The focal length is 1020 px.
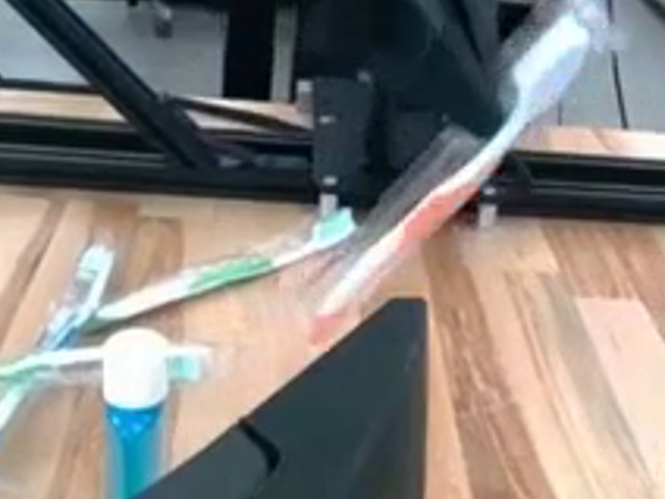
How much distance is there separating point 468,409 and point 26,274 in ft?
0.858

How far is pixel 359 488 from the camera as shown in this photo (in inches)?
2.81

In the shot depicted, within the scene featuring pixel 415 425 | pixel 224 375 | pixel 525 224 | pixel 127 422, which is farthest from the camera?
pixel 525 224

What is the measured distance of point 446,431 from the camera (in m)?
0.502

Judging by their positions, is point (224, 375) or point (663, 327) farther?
point (663, 327)

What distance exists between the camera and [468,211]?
71.5cm

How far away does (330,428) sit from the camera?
7.6cm

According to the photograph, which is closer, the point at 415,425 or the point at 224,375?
the point at 415,425

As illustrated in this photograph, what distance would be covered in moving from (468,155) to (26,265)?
33.6 centimetres

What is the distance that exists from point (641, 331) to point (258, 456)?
553 mm

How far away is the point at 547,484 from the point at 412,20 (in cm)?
23.8

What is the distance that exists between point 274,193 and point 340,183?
4.6 centimetres

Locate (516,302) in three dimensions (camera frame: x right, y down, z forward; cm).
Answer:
(11.2, 3.2, 61.0)

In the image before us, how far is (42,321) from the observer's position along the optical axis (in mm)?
560

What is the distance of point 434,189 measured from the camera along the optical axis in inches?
14.40

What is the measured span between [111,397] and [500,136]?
0.170 metres

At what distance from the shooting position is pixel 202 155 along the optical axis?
0.700 meters

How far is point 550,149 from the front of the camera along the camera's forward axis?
814mm

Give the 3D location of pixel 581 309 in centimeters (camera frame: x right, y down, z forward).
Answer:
(15.2, 3.6, 60.8)

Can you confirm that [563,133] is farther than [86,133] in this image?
Yes

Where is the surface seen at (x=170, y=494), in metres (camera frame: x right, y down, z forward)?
(-0.010, 0.016, 0.069)

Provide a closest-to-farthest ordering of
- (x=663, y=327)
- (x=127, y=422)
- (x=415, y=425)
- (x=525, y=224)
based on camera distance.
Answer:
(x=415, y=425), (x=127, y=422), (x=663, y=327), (x=525, y=224)

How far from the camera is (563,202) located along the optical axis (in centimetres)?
71.5
